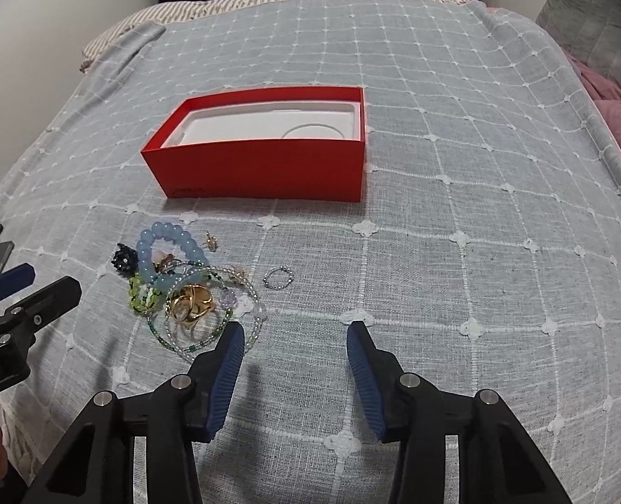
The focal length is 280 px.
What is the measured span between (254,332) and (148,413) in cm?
9.4

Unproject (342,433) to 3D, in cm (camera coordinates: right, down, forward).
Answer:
(1.7, 9.0, 11.5)

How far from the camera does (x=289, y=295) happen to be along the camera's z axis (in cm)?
16.7

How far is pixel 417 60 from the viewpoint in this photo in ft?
1.419

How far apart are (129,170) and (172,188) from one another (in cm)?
11.1

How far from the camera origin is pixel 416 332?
0.144 m

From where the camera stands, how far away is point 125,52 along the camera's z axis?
0.573 m

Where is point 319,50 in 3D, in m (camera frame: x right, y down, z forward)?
(0.027, -0.446, 0.490)

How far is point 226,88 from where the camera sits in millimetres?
379

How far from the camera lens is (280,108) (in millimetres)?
231

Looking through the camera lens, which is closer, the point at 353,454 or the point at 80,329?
the point at 353,454

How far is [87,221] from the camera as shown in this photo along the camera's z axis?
22.5 cm

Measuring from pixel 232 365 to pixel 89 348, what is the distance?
0.146 metres

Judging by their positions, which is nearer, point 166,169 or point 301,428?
point 301,428

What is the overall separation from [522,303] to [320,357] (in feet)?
0.465

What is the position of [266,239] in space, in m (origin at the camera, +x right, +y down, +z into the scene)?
(-0.032, -0.009, 0.196)

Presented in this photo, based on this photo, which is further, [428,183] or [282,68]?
[282,68]

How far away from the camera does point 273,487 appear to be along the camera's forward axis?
0.099m

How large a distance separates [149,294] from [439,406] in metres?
0.179

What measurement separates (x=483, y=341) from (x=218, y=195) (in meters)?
0.226

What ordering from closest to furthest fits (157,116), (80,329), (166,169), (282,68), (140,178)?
(80,329) < (166,169) < (140,178) < (157,116) < (282,68)

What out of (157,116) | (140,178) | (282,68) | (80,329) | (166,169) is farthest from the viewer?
(282,68)

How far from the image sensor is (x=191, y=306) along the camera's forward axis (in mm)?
144
